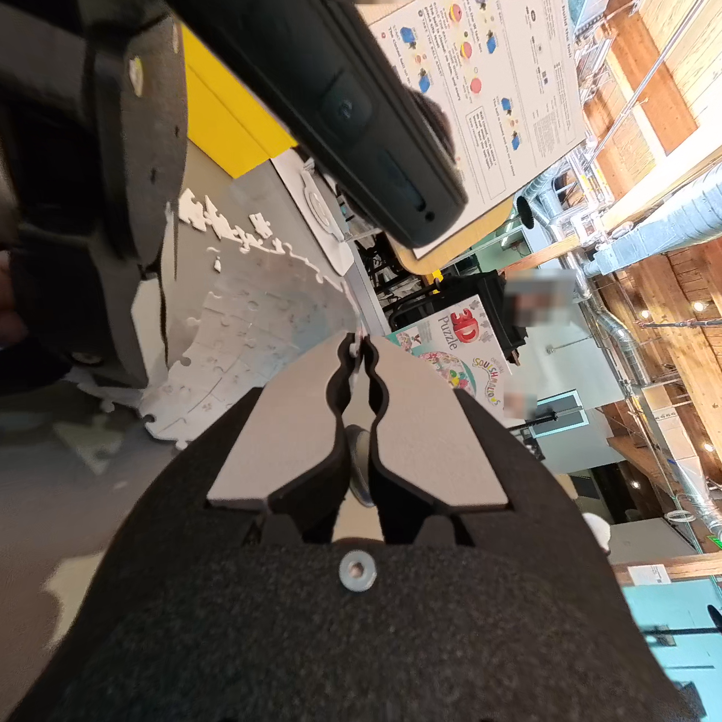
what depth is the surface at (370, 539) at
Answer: The surface at (370, 539) is at a depth of 287 mm.
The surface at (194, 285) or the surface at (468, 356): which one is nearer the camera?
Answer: In the depth comparison of the surface at (194, 285) and the surface at (468, 356), the closer one is the surface at (194, 285).
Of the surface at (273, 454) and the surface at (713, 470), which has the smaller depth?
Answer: The nearer to the camera, of the surface at (273, 454) and the surface at (713, 470), is the surface at (273, 454).
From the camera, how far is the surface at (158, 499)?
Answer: From the lens, the surface at (158, 499) is about 63 mm away.
